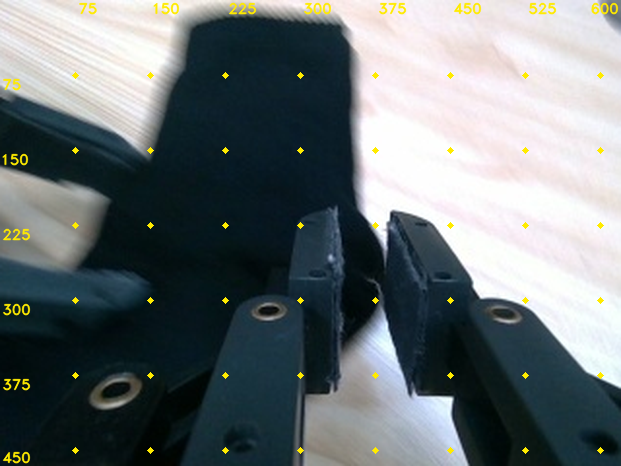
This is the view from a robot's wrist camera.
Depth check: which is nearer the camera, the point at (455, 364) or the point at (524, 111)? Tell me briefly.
The closer one is the point at (455, 364).

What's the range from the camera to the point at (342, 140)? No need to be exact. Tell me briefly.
I'd estimate 172 millimetres.

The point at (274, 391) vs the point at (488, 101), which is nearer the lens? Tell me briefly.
The nearer one is the point at (274, 391).

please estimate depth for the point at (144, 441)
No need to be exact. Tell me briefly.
About 50 millimetres.

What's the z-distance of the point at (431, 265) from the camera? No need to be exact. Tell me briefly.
It's roughly 75 millimetres from the lens.

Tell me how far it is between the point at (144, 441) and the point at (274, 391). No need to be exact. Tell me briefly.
Looks like 16 millimetres.

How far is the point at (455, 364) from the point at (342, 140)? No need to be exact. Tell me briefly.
117 millimetres

